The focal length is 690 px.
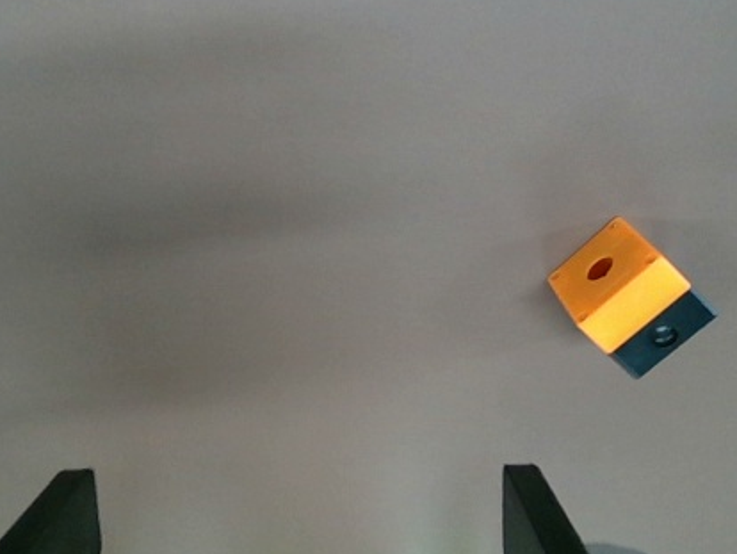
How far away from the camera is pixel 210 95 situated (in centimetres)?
45.9

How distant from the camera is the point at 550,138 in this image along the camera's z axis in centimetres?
48.3

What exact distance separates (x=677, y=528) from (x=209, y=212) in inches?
19.84

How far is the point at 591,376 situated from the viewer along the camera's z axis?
0.572m

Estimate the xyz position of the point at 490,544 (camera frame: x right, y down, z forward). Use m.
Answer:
(0.110, 0.241, 0.647)

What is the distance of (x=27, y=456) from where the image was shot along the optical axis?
1.909 ft

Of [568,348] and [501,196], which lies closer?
[501,196]

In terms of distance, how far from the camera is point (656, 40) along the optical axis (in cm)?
45.7

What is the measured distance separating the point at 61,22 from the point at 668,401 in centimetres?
54.6

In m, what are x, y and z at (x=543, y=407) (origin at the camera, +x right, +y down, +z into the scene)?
(0.144, 0.106, 0.583)

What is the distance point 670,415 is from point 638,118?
0.855 ft

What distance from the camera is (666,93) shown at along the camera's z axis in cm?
47.3

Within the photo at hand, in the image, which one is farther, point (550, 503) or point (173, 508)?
point (173, 508)

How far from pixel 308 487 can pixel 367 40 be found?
0.378 meters

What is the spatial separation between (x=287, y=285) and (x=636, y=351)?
25.1cm

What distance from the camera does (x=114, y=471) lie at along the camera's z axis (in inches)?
23.32

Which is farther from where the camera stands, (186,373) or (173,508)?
(173,508)

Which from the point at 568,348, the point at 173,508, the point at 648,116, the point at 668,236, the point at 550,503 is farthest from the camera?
the point at 173,508

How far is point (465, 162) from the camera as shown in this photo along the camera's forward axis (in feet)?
1.601

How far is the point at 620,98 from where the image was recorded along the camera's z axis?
0.473 meters

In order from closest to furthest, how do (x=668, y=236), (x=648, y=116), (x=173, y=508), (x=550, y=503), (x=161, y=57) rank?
(x=550, y=503) → (x=161, y=57) → (x=648, y=116) → (x=668, y=236) → (x=173, y=508)

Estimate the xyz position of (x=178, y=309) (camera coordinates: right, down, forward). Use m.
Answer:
(-0.146, 0.024, 0.528)

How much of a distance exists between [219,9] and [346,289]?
0.220 m
